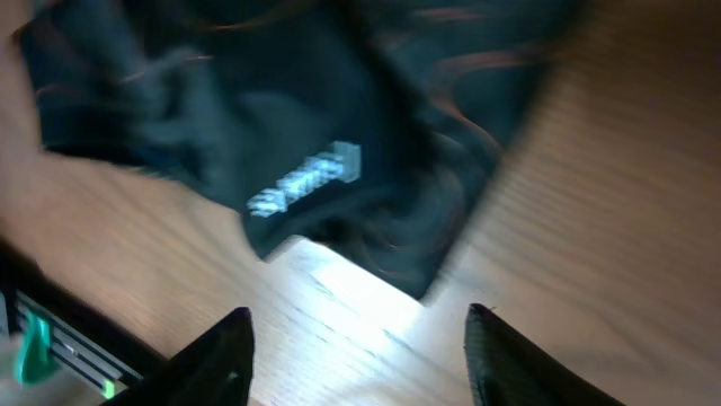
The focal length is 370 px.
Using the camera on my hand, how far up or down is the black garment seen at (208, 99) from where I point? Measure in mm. Up 44 mm
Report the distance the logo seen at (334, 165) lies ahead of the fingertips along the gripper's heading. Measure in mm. 77 mm
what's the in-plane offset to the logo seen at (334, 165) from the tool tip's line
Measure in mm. Left 10 mm, up 20 mm
